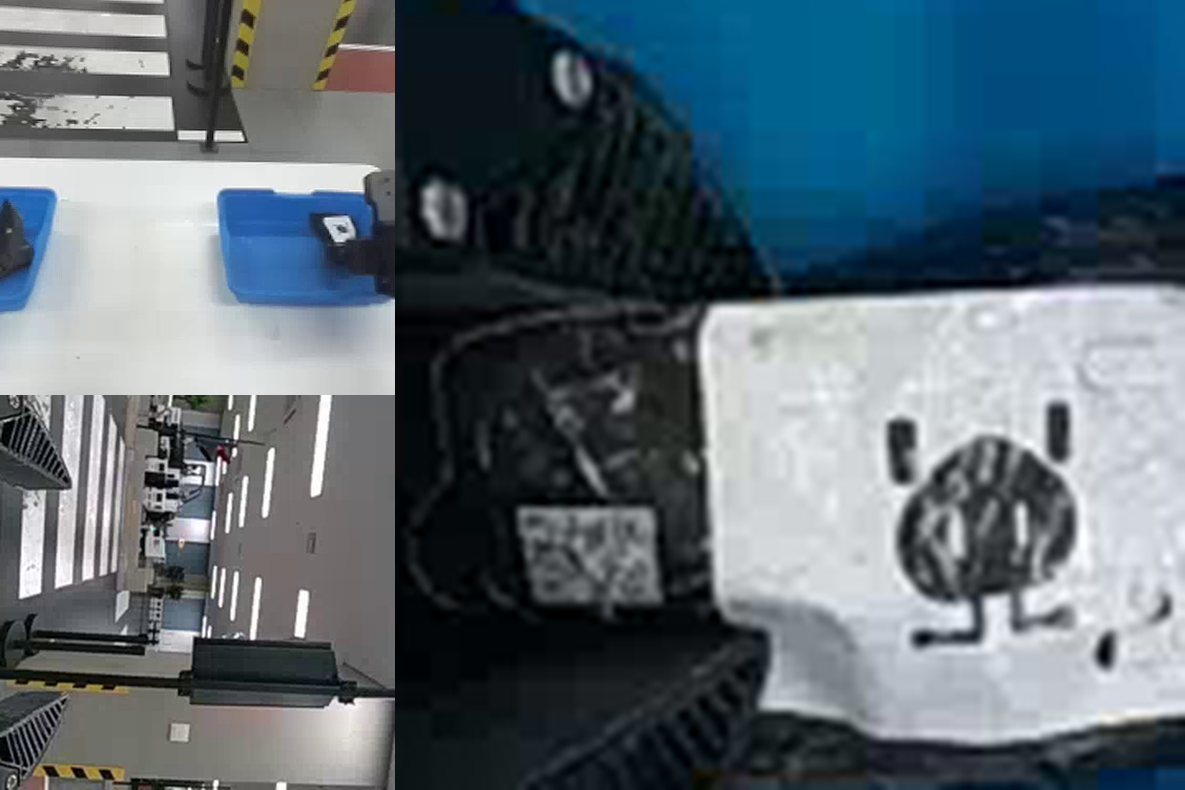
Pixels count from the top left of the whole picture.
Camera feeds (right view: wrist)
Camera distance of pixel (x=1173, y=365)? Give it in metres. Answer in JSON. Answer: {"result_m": 0.190}
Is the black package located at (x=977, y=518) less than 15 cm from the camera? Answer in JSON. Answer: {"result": false}
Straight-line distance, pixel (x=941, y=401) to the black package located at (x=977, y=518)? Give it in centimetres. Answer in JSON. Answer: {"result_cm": 1.4}
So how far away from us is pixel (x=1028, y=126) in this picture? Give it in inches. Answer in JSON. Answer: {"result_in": 9.1}
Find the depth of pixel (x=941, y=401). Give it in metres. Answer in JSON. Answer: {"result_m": 0.185}
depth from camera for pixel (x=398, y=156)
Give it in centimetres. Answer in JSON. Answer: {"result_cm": 14.8}
